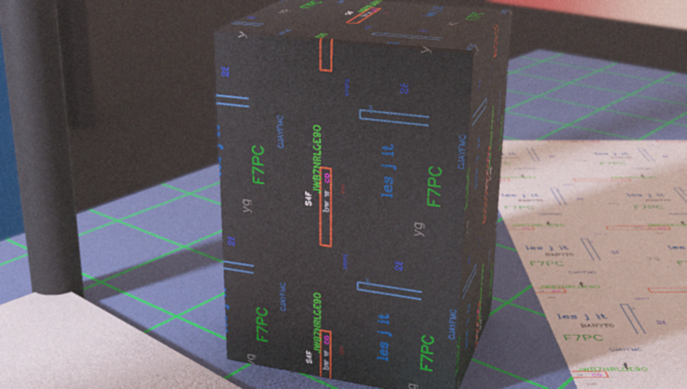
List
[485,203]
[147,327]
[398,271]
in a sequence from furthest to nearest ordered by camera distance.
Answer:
[147,327] → [485,203] → [398,271]

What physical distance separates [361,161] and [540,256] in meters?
0.160

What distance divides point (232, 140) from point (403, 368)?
97 millimetres

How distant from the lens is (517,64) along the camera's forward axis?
2.569 ft

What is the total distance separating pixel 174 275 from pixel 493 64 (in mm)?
175

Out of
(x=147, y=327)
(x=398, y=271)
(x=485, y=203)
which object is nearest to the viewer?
(x=398, y=271)

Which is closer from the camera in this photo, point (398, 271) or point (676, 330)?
point (398, 271)

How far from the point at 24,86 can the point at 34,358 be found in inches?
3.87

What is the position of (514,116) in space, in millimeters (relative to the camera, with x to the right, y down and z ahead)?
(111, -51, 653)

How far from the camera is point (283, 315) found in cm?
35.0

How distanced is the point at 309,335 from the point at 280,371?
2.0 cm

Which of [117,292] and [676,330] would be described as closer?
[676,330]

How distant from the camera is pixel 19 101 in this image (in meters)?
0.367

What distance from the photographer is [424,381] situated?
341 millimetres

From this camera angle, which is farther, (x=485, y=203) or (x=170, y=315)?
(x=170, y=315)

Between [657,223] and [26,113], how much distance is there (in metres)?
0.299

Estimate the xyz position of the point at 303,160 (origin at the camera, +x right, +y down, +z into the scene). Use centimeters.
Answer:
(-1.3, -1.1, 32.7)

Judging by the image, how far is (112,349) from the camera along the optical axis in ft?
1.172

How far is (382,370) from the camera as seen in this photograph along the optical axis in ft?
1.132

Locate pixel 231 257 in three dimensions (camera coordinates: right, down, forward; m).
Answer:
(-0.039, 0.022, 0.349)

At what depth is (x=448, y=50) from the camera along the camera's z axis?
29.9 centimetres

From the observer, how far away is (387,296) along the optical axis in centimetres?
33.4

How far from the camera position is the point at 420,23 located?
33.2cm
